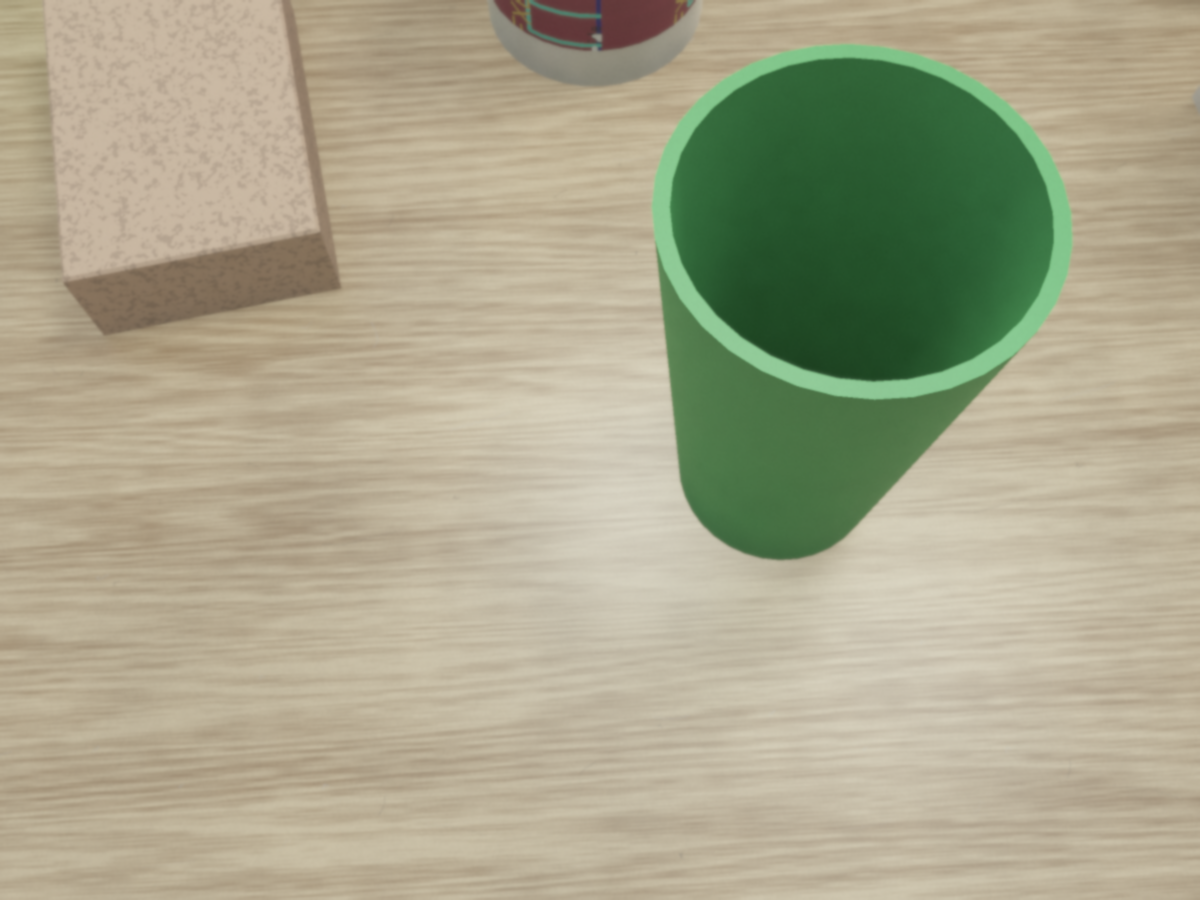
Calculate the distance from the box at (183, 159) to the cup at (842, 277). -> about 0.167 m
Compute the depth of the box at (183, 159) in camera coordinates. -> about 0.314 m
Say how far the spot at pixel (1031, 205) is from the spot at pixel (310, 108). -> about 0.216 m
